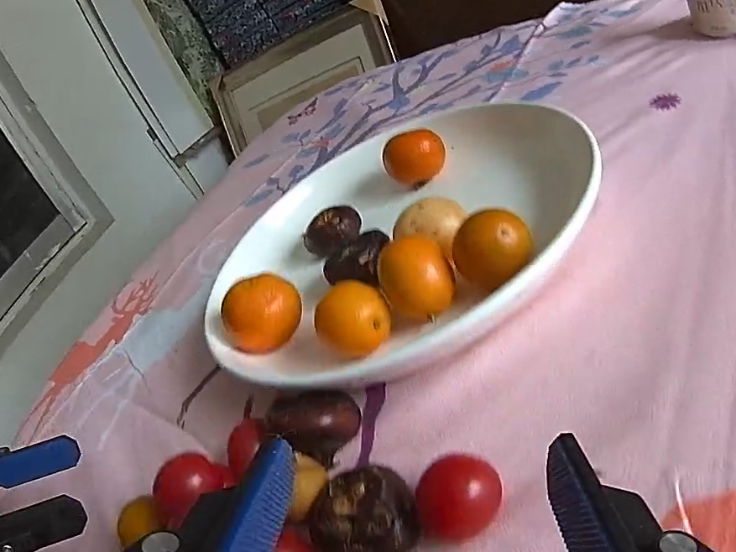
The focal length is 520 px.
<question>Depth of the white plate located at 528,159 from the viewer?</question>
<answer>around 31.9 cm</answer>
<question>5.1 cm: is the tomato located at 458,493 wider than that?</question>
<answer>nope</answer>
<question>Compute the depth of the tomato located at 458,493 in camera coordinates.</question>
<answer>around 16.1 cm</answer>
